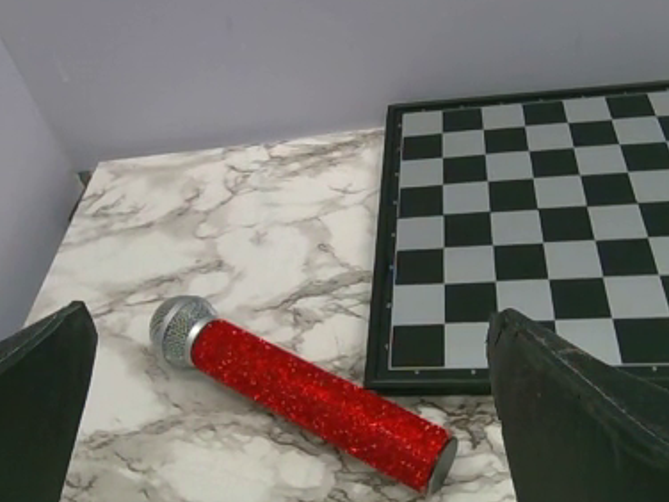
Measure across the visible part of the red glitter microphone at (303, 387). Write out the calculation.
Physical size ≈ 3.8 cm
Endpoints: (288, 419), (315, 365)
Size in pixels = √((315 - 288)² + (419 - 365)²) = 60 px
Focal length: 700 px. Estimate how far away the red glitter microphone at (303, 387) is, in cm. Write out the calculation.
Distance from the camera = focal length × physical size / size in pixels = 700 × 3.8 / 60 = 44.3 cm
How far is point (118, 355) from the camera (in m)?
0.532
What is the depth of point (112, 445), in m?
0.474
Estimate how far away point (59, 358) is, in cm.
12.9
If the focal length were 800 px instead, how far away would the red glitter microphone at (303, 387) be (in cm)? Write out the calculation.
Distance from the camera = focal length × physical size / size in pixels = 800 × 3.8 / 60 = 50.7 cm
